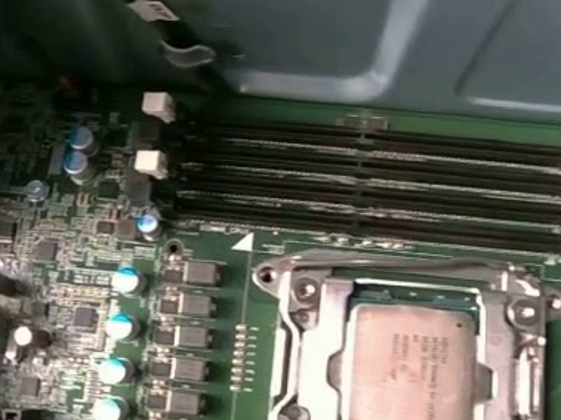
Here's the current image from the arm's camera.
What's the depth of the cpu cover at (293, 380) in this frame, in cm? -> 18 cm from the camera.
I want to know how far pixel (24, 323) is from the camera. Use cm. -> The depth is 19 cm.
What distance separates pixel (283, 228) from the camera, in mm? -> 196 mm from the camera.
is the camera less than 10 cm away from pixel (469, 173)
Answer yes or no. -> no
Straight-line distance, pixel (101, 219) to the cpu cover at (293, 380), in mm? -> Approximately 84 mm.
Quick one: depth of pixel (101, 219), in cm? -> Roughly 20 cm from the viewpoint.
